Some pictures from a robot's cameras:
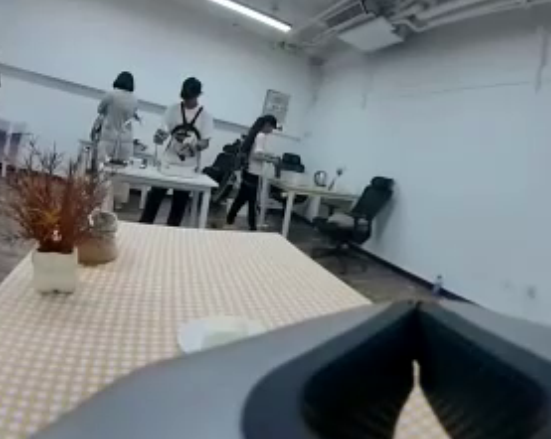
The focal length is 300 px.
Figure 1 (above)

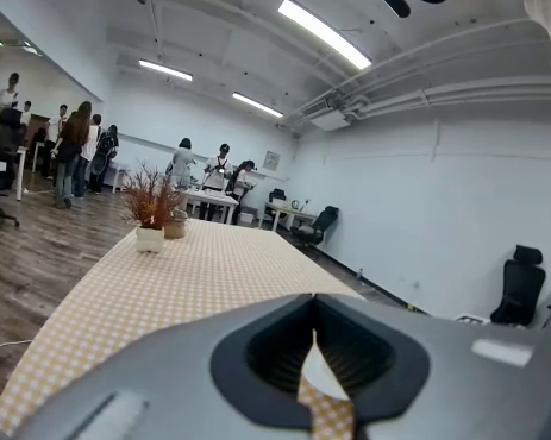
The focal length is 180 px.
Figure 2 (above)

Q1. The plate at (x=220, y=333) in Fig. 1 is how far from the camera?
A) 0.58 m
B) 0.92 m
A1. A)

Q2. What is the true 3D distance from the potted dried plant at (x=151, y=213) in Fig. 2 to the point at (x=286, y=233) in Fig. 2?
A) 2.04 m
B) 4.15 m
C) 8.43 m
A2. B)

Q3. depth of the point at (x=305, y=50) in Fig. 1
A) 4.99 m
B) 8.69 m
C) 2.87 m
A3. A)

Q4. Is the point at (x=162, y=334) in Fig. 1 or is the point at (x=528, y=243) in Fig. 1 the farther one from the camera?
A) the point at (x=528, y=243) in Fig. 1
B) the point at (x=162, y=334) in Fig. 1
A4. A)

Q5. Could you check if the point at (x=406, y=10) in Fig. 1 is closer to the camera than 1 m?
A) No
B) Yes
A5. A)

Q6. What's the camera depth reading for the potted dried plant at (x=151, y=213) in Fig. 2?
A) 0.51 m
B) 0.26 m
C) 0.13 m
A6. A)

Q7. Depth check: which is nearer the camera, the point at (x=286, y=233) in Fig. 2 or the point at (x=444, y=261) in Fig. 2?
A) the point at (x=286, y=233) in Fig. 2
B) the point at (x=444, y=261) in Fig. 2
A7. B)

